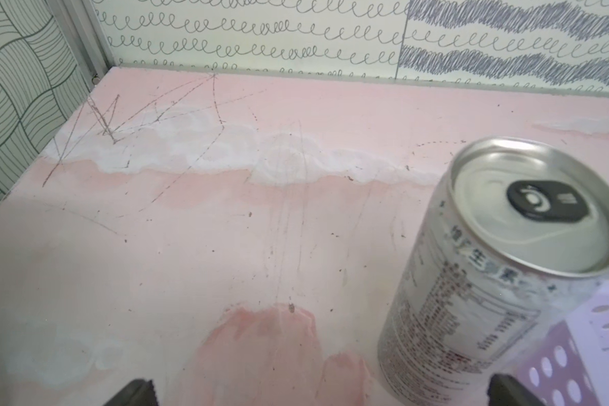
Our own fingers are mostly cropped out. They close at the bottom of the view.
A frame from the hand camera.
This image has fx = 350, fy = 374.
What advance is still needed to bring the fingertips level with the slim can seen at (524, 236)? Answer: About 2.4 cm, forward only.
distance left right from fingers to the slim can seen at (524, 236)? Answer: Close to 6.0 cm right.
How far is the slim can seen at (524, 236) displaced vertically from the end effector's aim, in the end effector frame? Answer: Looks like 3.4 cm up.
